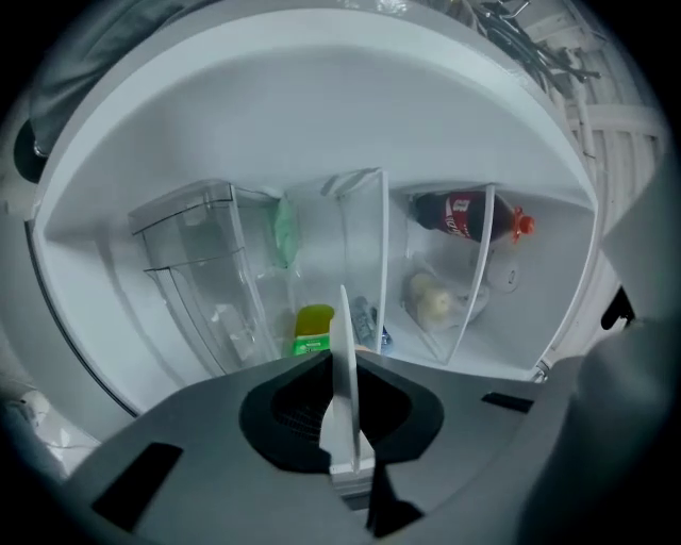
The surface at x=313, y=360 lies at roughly 92 millimeters from the camera.
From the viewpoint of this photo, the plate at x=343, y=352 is 95 millimeters away.
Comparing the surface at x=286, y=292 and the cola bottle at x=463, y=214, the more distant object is the surface at x=286, y=292.
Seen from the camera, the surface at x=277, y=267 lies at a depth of 353 millimeters.
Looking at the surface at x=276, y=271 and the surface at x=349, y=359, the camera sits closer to the surface at x=349, y=359.
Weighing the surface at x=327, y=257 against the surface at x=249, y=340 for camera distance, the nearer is the surface at x=249, y=340.
